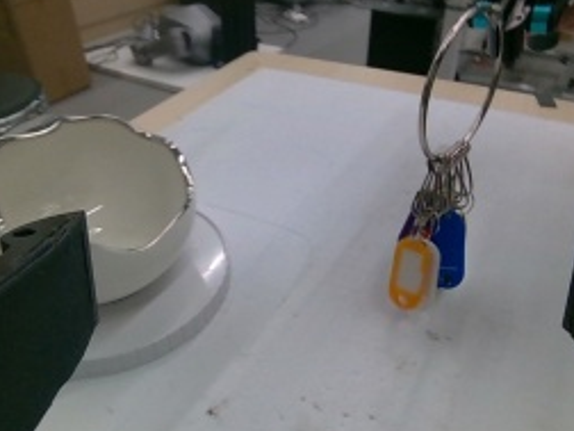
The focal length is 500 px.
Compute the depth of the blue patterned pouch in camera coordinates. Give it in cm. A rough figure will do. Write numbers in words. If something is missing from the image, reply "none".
none

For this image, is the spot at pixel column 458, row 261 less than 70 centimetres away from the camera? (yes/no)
Yes.

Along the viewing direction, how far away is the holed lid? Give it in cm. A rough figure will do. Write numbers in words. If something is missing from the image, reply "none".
none

